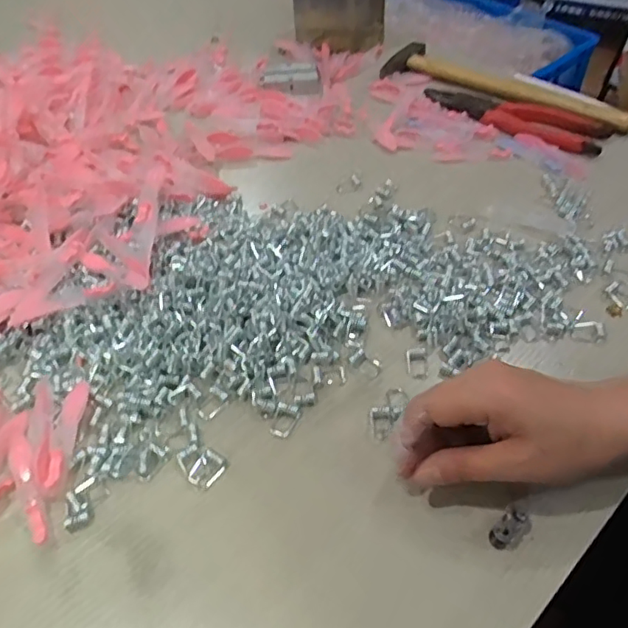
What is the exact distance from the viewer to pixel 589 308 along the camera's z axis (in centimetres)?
42.3

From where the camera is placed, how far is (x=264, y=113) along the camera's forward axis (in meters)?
0.613

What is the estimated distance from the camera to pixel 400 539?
0.329 m

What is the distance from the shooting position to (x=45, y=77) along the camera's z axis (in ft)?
2.196

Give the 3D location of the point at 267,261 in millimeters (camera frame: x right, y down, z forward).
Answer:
(-36, -41, 466)

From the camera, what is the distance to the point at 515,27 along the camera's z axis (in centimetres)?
149.4

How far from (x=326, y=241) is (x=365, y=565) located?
254 mm

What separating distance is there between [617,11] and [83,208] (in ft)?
7.484

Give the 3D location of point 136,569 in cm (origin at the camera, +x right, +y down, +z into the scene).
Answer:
(-9.9, 14.3, 33.0)

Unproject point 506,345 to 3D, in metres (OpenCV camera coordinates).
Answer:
(0.135, 0.022, 0.409)

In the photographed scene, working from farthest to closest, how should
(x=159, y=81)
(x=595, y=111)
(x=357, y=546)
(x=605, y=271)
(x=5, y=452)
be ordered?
(x=159, y=81)
(x=595, y=111)
(x=605, y=271)
(x=5, y=452)
(x=357, y=546)

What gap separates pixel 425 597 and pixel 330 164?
0.391 metres

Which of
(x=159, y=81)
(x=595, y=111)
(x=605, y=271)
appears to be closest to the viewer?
(x=605, y=271)

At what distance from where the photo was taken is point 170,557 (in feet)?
1.092

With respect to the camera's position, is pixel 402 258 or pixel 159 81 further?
pixel 159 81

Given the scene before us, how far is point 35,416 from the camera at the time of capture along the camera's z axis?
1.263 ft

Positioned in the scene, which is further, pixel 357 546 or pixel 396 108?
pixel 396 108

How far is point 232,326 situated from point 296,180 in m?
0.196

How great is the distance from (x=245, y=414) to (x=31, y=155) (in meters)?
0.353

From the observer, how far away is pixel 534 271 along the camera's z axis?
448 millimetres

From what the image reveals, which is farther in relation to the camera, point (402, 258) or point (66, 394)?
point (402, 258)

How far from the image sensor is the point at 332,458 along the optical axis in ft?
1.198

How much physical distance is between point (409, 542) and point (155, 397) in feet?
0.611
